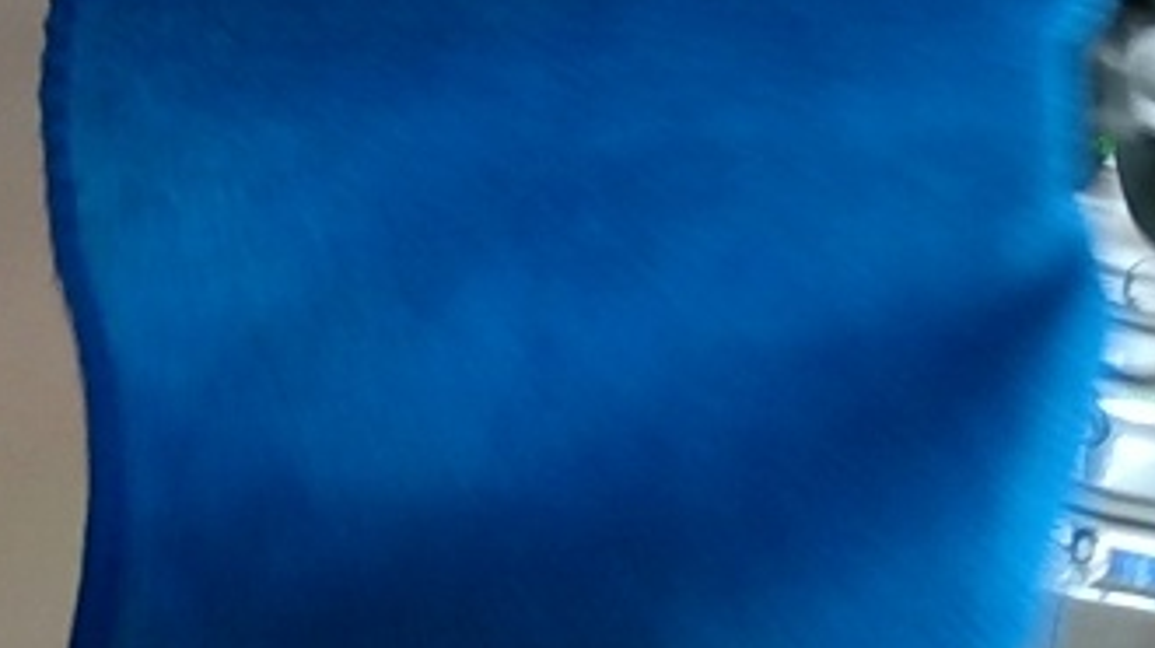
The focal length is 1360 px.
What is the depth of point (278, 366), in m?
0.131
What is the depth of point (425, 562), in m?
0.130
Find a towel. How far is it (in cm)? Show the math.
Position in the image: (575, 15)
Opposite edges: (46, 155), (1075, 168)
Size in the image = √((1075 − 46)² + (168 − 155)²) = 1029 px
Actual size ≈ 9.8 cm
Distance from the camera = focal length × actual size / size in the image = 1360 × 9.8 / 1029 = 13.0 cm
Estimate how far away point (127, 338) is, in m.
0.132
